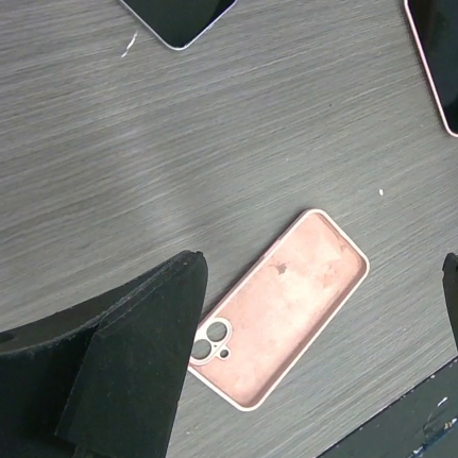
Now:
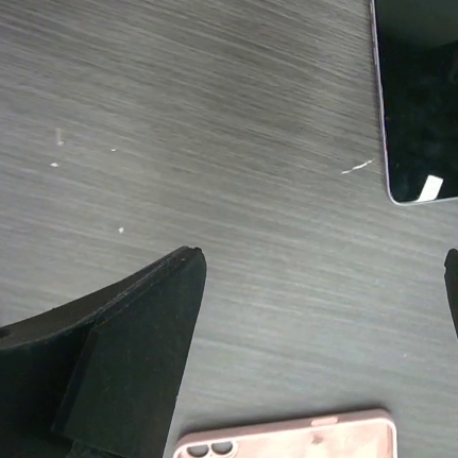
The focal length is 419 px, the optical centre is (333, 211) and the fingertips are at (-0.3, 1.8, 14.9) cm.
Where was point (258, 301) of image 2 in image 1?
[144, 199]
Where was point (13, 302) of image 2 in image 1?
out of view
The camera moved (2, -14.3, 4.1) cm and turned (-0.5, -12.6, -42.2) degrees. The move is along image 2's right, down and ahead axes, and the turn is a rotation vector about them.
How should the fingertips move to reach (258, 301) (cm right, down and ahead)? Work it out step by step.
In image 1: (144, 199)
Lens distortion: small
Without the rotation = (144, 199) rotated by (0.5, 12.6, 42.2) degrees = (292, 111)
Disparity in y = 111 - 301 = -190 px
Pixels from centre = 111 - 211 = -100 px
Depth = (focal length * move down - pixels from centre * move ahead) / disparity = (419 * (-14.3) - (-100) * 4.1) / (-190) = (-5991.7 - (-410)) / (-190) = -5581.7 / (-190) = 29.4 cm
Right of the camera = (x - centre x) * depth / focal length = (258 - 333) * 29.4 / 419 = -5.3 cm
Down from the camera = (y - centre y) * depth / focal length = (301 - 211) * 29.4 / 419 = 6.3 cm
From the fingertips = (right, down, depth) - fingertips = (-5.3, 6.3, 29.4) - (-0.3, 1.8, 14.9) = (-5.0, 4.5, 14.5) cm
Is that point where the fingertips would close? no
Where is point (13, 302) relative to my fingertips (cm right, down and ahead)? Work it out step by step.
In image 1: out of view, so can't triangulate
Depth ≈ 27.3 cm
Right of the camera ≈ -21.2 cm
Down from the camera ≈ 6.0 cm
From the fingertips = (right, down, depth) - fingertips = (-21.2, 6.0, 27.3) - (-0.3, 1.8, 14.9) = (-20.9, 4.2, 12.4) cm
Is that point where the fingertips would close? no
